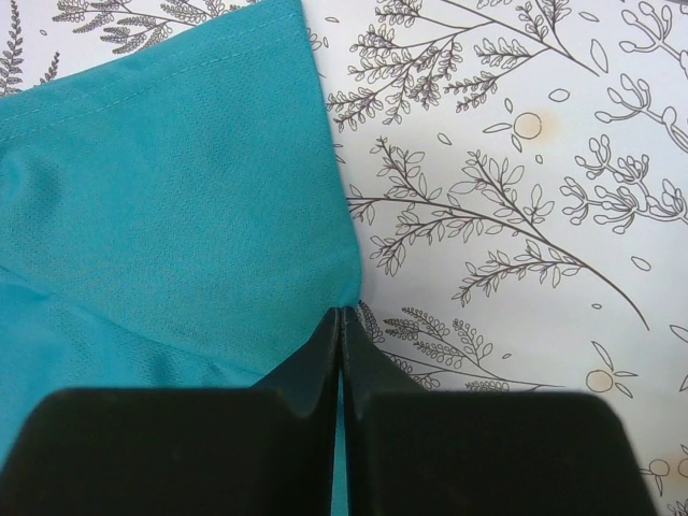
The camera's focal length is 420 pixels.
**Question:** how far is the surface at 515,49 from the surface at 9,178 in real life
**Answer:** Somewhere around 193 millimetres.

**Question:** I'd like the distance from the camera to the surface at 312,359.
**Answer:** Its depth is about 97 millimetres.

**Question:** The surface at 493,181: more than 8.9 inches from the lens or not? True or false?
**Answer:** false

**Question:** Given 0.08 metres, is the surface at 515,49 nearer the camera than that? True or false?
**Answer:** false

